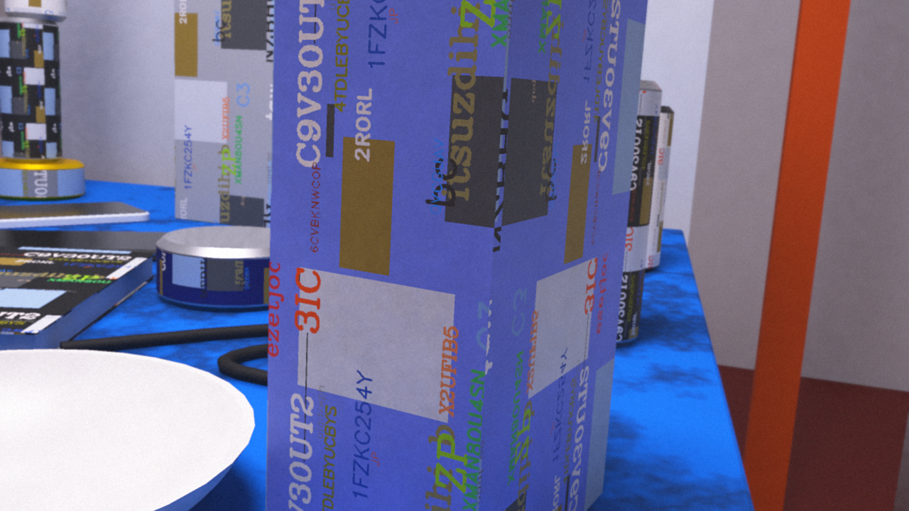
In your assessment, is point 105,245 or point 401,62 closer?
point 401,62

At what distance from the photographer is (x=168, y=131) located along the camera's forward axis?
3.497 ft

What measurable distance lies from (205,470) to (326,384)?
0.062 meters

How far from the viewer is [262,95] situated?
721mm

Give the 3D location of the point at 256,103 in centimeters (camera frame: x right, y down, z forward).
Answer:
(-16.5, -12.6, 72.4)

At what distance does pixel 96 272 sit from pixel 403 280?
1.120ft

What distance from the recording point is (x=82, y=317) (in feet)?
1.381

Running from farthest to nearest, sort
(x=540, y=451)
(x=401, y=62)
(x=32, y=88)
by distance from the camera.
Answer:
(x=32, y=88) > (x=540, y=451) > (x=401, y=62)

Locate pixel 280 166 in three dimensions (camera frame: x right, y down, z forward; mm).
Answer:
(-41, -21, 204)

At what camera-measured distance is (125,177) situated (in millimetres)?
1089

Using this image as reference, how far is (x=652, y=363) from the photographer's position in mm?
421

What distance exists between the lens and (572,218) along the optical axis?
219 millimetres

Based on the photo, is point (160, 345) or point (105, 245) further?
point (105, 245)

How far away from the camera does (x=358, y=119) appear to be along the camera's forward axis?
0.192 meters

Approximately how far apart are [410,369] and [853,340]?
2839 mm

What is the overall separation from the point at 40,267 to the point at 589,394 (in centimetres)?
35.4

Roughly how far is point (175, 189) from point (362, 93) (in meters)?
0.619

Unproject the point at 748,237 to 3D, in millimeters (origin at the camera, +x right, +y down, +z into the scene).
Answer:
(937, -58, 2780)

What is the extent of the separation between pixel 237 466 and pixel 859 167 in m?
2.717

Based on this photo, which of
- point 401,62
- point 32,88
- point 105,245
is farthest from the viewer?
point 32,88

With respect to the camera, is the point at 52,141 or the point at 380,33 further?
the point at 52,141

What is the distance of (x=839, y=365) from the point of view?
2.754 metres

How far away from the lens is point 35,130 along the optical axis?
825mm
